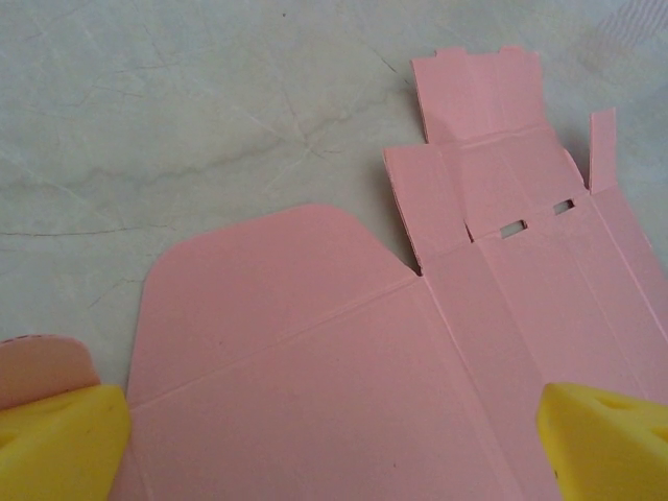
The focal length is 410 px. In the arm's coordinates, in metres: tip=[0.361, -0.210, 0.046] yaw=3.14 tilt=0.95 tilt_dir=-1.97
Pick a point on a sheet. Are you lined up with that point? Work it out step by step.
Sheet: at (344, 386)
Where the gripper would land if it went straight down: (285, 410)
Offset right in the image: about 0.019 m
Offset up in the image: about 0.007 m
Image right, in the arm's axes = (cos(yaw), sin(yaw)) = (cos(3.14), sin(3.14)) = (-1.000, 0.002)
Image up, in the arm's axes = (-sin(yaw), cos(yaw)) = (-0.002, -1.000)
Move = offset right * image right + offset up * image up = 0.019 * (-1.000, 0.002) + 0.007 * (-0.002, -1.000) = (-0.019, -0.007) m
New position = tip + move = (0.361, -0.210) + (-0.019, -0.007) = (0.342, -0.217) m
Length of the move = sqrt((-0.019)^2 + (-0.007)^2) = 0.02025 m
Lined up (within 0.02 m)? 0.02025 >= 0.02, so no
